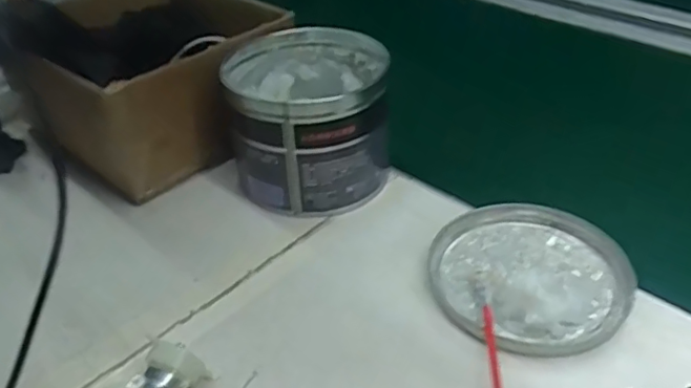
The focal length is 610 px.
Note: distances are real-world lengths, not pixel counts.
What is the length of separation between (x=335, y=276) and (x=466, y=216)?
11.0 centimetres

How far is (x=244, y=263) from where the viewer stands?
42.8 cm

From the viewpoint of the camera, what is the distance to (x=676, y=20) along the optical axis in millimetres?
811

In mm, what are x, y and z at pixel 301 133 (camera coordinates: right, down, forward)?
(-30, -42, 422)

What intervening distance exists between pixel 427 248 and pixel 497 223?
60mm

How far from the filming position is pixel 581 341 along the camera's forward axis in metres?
0.37

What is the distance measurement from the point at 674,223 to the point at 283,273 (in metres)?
0.70

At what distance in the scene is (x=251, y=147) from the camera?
463 mm

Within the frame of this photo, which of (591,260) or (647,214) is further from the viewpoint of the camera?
(647,214)

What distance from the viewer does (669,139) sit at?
2.868 ft

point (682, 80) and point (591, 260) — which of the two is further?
point (682, 80)

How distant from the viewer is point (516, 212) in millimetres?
455

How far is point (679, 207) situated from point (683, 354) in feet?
2.00

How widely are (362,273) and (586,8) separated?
1.965 ft

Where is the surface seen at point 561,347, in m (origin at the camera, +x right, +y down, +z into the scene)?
(0.129, 0.092, 0.363)

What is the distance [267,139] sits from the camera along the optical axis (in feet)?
1.47

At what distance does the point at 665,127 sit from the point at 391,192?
58.4 cm

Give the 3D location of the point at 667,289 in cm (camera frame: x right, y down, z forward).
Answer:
(47.8, 14.3, 89.9)

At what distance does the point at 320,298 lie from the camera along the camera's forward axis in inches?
16.02

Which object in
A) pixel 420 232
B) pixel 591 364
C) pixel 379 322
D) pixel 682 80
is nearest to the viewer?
pixel 591 364

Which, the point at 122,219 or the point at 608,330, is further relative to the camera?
the point at 122,219

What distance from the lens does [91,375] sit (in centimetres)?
35.6

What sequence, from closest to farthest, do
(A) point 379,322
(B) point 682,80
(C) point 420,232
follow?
(A) point 379,322, (C) point 420,232, (B) point 682,80
